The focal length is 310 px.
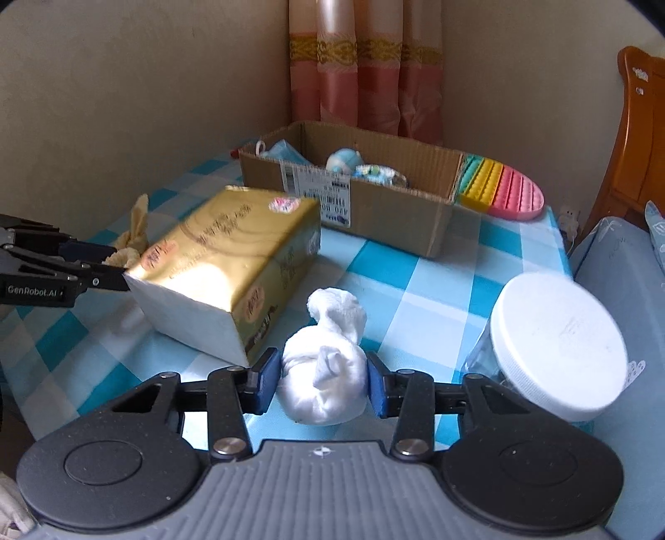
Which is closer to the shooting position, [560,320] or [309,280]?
[560,320]

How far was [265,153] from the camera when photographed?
33.3 centimetres

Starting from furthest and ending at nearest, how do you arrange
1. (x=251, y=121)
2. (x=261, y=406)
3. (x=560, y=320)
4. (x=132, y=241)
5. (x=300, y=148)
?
(x=251, y=121)
(x=300, y=148)
(x=132, y=241)
(x=560, y=320)
(x=261, y=406)

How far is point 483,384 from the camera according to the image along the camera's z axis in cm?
7.9

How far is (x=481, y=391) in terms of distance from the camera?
76 mm

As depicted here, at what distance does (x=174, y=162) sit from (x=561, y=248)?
56.9 cm

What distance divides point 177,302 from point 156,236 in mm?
192

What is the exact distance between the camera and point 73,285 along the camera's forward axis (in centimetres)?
14.1

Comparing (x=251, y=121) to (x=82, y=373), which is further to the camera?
(x=251, y=121)

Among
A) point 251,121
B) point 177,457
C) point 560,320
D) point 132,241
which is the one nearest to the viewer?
point 177,457

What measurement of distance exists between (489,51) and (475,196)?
0.813 metres

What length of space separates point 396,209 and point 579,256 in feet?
3.068

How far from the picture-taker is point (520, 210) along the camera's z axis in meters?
0.345

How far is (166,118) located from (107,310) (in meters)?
0.310

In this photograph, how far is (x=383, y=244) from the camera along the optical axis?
0.979ft

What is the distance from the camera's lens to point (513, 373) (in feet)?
0.401

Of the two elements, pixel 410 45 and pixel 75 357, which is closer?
pixel 75 357

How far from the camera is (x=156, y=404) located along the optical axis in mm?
69

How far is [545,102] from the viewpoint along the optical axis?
69.4 cm

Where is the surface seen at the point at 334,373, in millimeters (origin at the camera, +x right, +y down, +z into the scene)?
(5, 34, 115)

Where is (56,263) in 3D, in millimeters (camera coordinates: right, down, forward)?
(-169, -13, 142)

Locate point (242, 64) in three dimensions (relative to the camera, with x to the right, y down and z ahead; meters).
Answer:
(-0.148, -0.413, 0.457)

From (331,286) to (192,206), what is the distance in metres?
0.228
